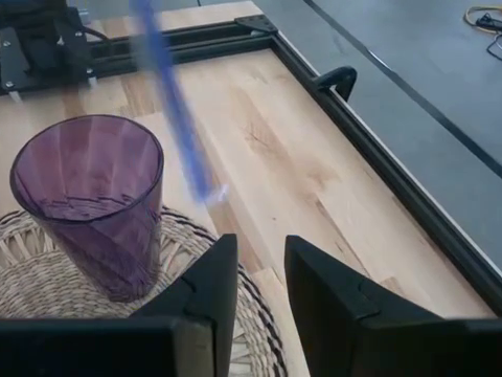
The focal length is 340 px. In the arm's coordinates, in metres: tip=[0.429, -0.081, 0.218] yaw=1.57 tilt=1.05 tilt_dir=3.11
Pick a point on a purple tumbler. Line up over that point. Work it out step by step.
Purple tumbler: at (88, 167)
Spot straight below the gripper: below the image
Gap right in the image ≈ -0.110 m
Gap up in the image ≈ 0.116 m
Image right, in the arm's axes = (cos(yaw), sin(yaw)) = (cos(1.57), sin(1.57)) = (0.001, 1.000)
Image up, in the arm's axes = (-sin(yaw), cos(yaw)) = (-1.000, 0.001)
Move = gap right · image right + gap up · image up = -0.110 · (0.001, 1.000) + 0.116 · (-1.000, 0.001) = (-0.116, -0.110) m
Goal = tip + move = (0.429, -0.081) + (-0.116, -0.110) = (0.313, -0.191) m
Length of the move = √((-0.116)² + (-0.110)²) = 0.160 m
Lined up before the move (within 0.02 m)? 0.160 ≥ 0.02, so no
